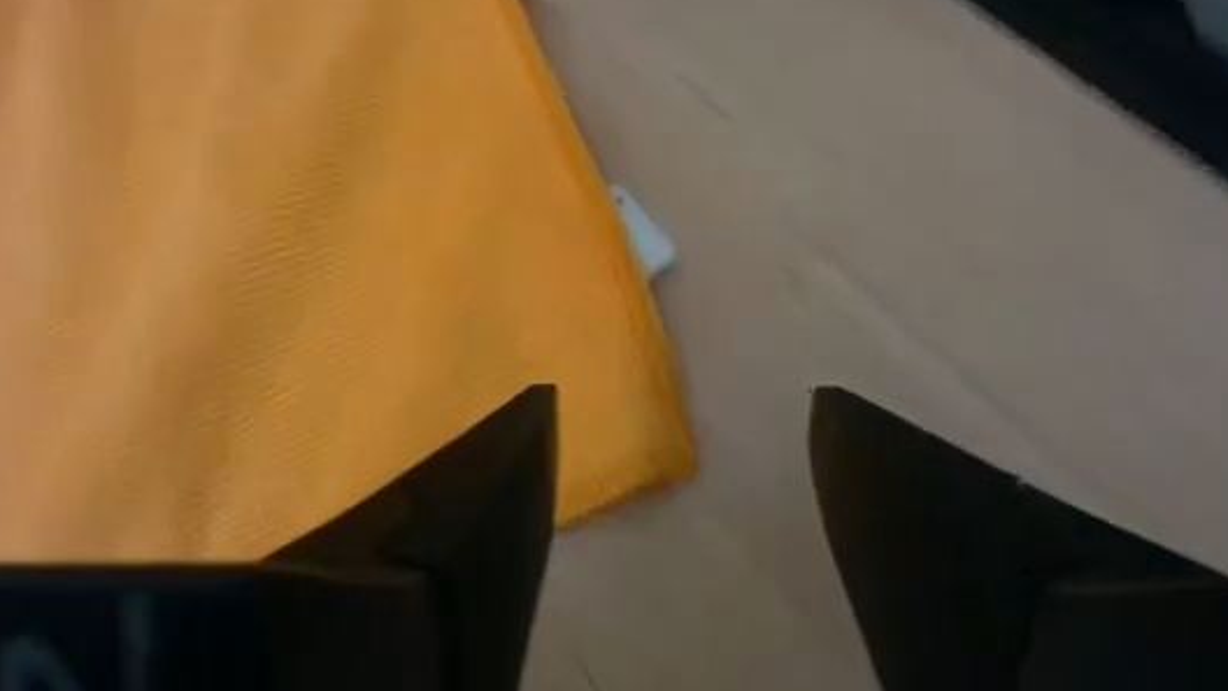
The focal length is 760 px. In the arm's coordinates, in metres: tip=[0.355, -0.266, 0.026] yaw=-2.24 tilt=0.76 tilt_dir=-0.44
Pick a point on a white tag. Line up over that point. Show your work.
White tag: pixel (643, 231)
Going straight down, the gripper lands at: (720, 460)
Error right in the image ≈ -0.013 m
Error up in the image ≈ 0.045 m
Image right, in the arm's axes = (cos(yaw), sin(yaw)) = (cos(-2.24), sin(-2.24)) = (-0.620, -0.784)
Image up, in the arm's axes = (-sin(yaw), cos(yaw)) = (0.784, -0.620)
Move = error right × image right + error up × image up = -0.013 × (-0.620, -0.784) + 0.045 × (0.784, -0.620) = (0.043, -0.018) m
Goal = tip + move = (0.355, -0.266) + (0.043, -0.018) = (0.398, -0.284) m
Distance to move = √(0.043² + (-0.018)²) = 0.047 m
Lined up already (within 0.02 m)? 0.047 ≥ 0.02, so no
